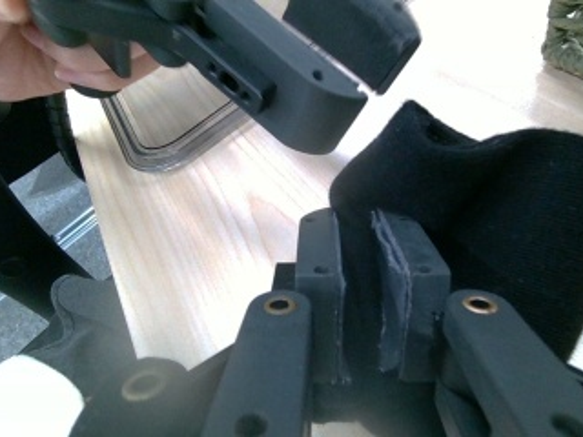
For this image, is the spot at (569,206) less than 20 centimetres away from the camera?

yes

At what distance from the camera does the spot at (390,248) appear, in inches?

3.3 inches.

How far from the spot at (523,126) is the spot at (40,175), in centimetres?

The distance is about 175.4 centimetres.

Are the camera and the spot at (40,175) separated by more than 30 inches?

yes

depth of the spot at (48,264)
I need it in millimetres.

Around 399 millimetres.

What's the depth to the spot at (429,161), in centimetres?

8.8 centimetres from the camera.

